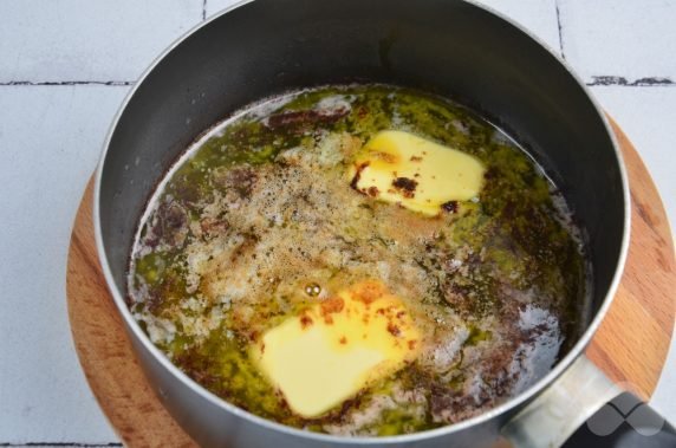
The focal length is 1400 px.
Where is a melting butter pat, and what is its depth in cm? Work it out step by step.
Position in the image: (337, 348)
Edges: (270, 380), (408, 313)
Size in pixels = √((408 - 270)² + (380 - 313)²) = 153 px
Actual size ≈ 4.6 cm
Distance = focal length × actual size / size in pixels = 1400 × 4.6 / 153 = 42.1 cm
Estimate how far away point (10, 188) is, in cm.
53.1
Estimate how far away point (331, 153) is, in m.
0.47
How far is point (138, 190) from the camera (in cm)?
44.6
